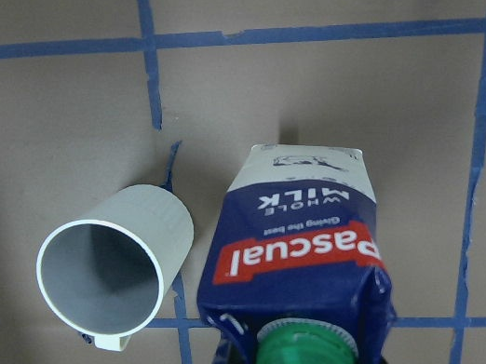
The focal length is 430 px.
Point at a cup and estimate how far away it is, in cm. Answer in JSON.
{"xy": [110, 263], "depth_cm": 34.4}
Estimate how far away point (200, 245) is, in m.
0.37
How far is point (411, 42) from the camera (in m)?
0.31
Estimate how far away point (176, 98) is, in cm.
32.7
